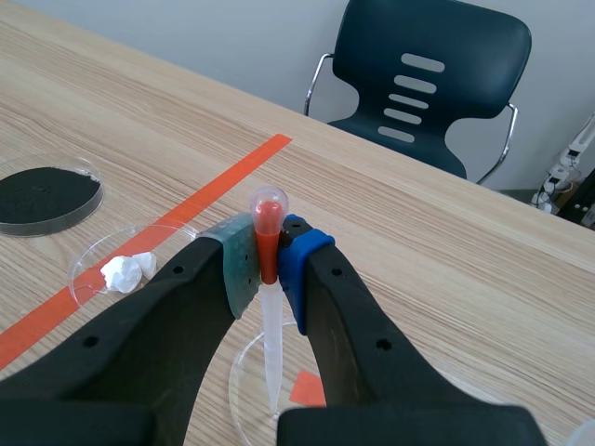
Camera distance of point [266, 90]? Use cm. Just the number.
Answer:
115.0
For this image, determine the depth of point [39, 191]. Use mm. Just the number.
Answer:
291
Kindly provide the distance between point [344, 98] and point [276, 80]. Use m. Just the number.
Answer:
0.222
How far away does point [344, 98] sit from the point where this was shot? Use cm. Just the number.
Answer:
115.9
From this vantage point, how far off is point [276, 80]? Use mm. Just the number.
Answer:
1127
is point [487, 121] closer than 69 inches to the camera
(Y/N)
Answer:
Y.
